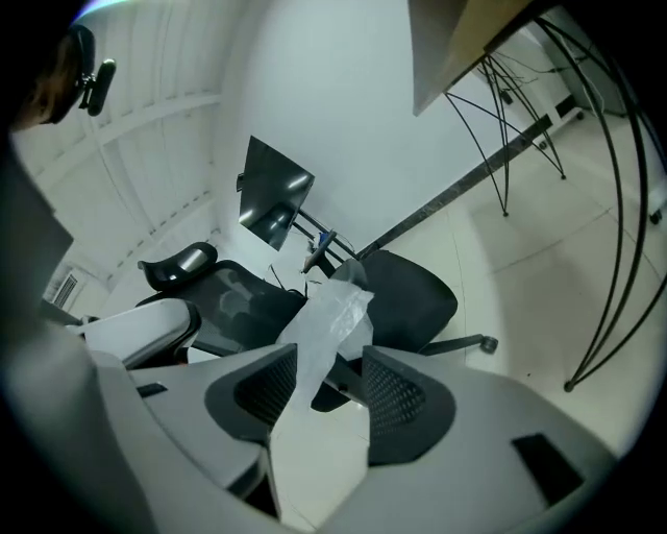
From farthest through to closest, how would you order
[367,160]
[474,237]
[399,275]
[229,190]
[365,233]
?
[229,190] → [365,233] → [367,160] → [474,237] → [399,275]

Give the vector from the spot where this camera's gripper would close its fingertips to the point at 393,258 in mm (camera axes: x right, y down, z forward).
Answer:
(227, -79, 441)

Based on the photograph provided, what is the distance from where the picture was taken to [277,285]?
1229mm

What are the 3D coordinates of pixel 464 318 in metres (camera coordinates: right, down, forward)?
(0.564, 0.228, 0.540)

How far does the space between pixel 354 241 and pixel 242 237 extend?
2395 mm

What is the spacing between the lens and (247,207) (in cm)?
159.5

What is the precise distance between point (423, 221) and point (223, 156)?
2.617 metres

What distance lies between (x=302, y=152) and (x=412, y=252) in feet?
4.508

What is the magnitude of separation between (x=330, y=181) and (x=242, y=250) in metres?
2.911

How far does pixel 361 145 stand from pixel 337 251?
1.229 metres

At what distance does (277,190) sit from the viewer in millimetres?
1304

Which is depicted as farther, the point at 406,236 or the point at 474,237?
the point at 406,236

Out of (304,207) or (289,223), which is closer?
(289,223)

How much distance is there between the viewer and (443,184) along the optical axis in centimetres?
103.3

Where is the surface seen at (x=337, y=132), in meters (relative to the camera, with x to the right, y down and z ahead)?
(0.038, -1.110, 1.091)

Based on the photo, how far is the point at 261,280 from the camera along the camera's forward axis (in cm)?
67.8

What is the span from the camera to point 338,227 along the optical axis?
1840 mm

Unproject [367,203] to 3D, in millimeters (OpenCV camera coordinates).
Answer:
(342, -606, 1473)

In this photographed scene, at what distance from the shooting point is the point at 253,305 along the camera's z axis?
0.536 m

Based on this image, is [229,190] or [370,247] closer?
[370,247]

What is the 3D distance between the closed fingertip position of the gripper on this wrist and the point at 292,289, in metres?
1.136

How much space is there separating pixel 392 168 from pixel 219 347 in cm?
152.8

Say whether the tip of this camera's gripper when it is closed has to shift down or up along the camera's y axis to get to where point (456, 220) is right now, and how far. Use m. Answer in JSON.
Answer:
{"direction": "up", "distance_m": 0.364}

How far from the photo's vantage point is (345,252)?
199.8 cm

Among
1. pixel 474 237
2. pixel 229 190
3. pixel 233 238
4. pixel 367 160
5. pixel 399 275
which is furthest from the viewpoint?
pixel 233 238

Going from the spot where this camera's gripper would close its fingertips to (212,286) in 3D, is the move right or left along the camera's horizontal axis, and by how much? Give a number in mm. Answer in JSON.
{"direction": "left", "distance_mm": 442}

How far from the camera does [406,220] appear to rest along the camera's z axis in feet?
4.567
